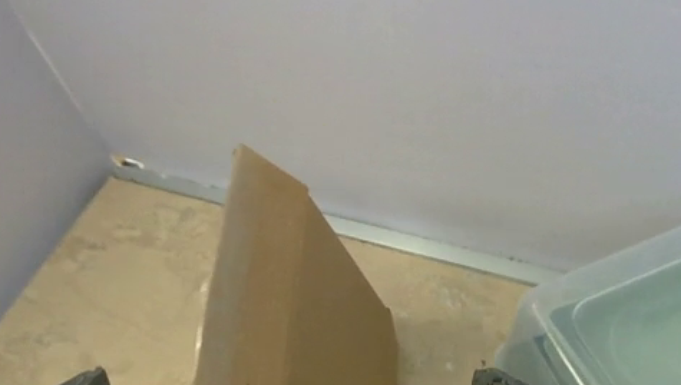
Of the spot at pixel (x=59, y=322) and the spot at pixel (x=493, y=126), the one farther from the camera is the spot at pixel (x=59, y=322).
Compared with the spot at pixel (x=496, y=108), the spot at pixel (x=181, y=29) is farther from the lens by 0.09 m.
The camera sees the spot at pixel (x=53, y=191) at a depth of 0.80 m.
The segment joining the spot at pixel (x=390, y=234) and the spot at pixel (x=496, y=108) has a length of 0.22 m.
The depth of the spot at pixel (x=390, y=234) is 0.70 m.
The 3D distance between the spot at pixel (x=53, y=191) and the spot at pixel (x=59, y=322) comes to 0.19 m.
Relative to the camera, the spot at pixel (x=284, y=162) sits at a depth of 0.71 m.
